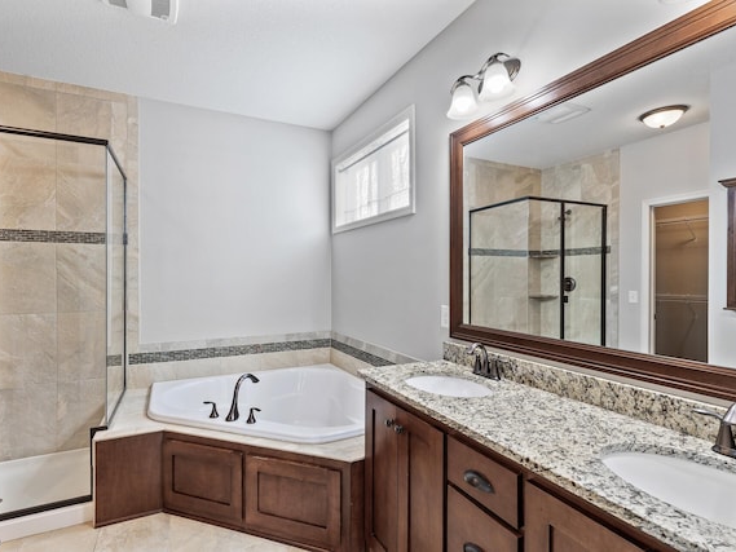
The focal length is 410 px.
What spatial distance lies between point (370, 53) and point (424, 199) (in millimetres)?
886

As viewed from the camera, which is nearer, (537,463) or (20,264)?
(537,463)

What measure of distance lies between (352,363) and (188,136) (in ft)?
6.94

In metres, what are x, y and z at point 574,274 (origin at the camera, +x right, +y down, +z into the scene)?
(0.75, 0.00, 1.50)

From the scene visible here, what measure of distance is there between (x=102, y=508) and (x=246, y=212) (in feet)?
6.91

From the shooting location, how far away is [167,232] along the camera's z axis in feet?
9.67

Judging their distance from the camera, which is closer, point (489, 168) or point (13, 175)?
point (489, 168)

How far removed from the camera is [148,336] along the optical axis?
2884 mm

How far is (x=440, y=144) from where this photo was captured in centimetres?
217

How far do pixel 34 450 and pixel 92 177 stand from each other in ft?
5.98

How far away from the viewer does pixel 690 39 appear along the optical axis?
1.17 meters

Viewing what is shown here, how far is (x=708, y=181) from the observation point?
112cm

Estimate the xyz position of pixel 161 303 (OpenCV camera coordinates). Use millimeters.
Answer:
(-1517, 199, 2922)

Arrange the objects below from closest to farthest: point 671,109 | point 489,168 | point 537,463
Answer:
point 537,463 → point 671,109 → point 489,168

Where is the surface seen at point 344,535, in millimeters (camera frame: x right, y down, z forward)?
(-109, 1202, 1875)

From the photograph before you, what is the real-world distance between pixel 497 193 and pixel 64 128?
2.84 meters

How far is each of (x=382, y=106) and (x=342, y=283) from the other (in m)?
1.38

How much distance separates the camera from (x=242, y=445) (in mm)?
2065

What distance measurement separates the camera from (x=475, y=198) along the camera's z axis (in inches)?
76.8

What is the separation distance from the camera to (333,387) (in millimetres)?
3096

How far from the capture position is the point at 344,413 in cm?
292

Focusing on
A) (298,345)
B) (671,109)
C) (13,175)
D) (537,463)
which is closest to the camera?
(537,463)

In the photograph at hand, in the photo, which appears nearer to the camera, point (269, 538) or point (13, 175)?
point (269, 538)
